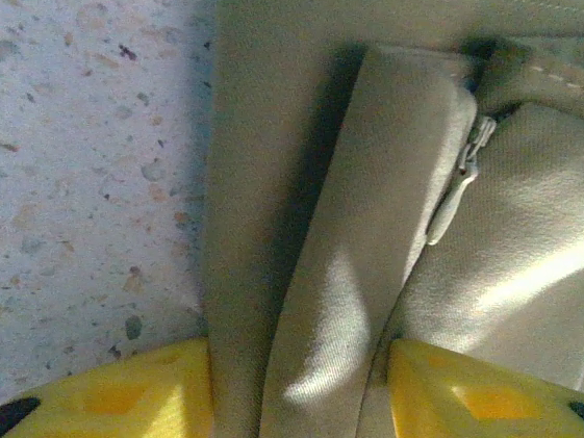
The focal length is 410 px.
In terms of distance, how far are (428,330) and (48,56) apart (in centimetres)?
9.2

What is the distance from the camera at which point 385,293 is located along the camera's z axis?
0.088m

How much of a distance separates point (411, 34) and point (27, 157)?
75mm

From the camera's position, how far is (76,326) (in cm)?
8.0

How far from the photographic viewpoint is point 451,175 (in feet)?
0.268

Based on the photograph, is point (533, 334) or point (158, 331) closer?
point (158, 331)

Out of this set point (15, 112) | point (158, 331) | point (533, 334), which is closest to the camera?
point (15, 112)

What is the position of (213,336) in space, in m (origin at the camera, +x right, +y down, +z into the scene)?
(-0.017, 0.026, 0.090)

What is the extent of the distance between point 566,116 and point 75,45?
0.096 metres

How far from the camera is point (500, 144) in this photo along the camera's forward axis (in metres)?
0.084

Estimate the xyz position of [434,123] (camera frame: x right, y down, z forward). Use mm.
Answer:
(26, -17, 73)

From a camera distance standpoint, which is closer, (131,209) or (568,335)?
(131,209)

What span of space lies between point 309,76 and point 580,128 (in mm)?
60

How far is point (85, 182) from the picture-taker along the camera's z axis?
0.071m

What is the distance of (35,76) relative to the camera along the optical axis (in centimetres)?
6.3

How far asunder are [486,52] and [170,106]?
70 mm

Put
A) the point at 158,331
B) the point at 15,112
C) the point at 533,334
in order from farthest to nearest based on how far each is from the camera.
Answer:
1. the point at 533,334
2. the point at 158,331
3. the point at 15,112

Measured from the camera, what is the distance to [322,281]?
8.2cm

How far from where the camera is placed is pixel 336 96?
79 mm

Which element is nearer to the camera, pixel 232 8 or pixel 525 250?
pixel 232 8

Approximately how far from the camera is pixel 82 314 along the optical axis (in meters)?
0.080

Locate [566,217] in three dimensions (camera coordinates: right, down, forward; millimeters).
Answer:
(63, 0, 91)

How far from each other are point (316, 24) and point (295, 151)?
2.4 centimetres
